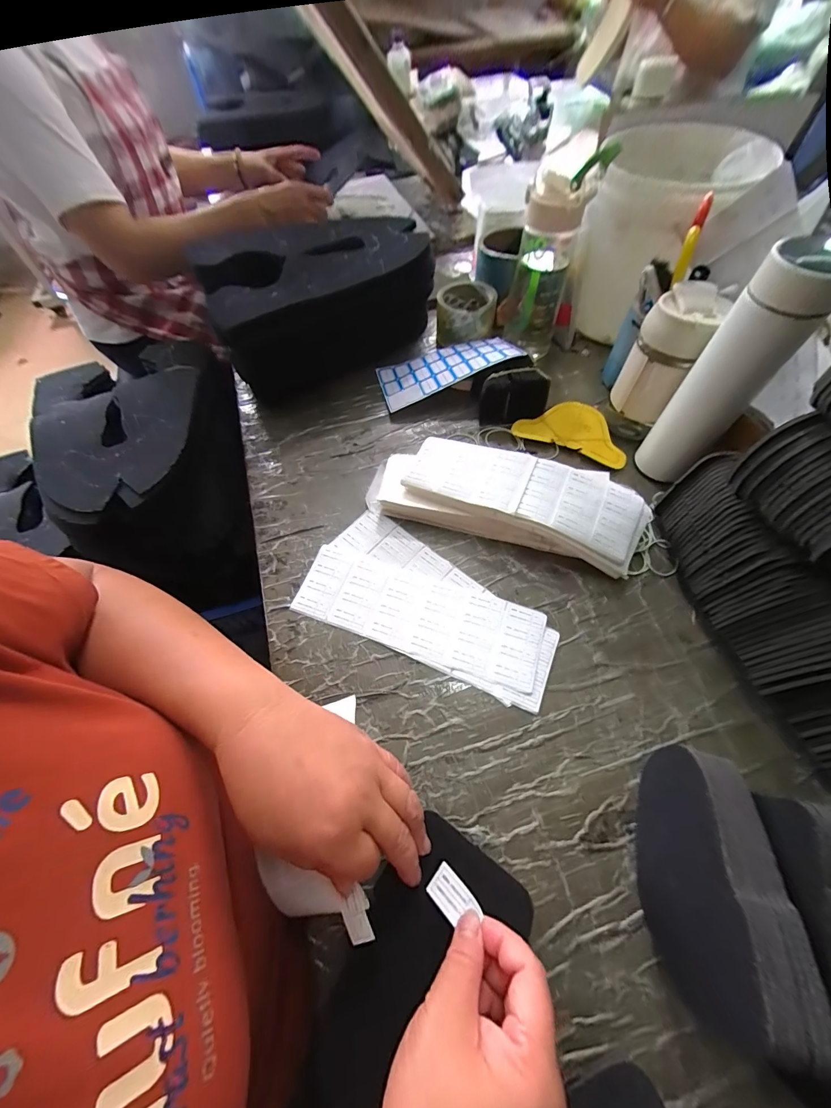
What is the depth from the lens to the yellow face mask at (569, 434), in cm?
50.4
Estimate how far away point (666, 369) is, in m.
0.42
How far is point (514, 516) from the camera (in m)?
0.40
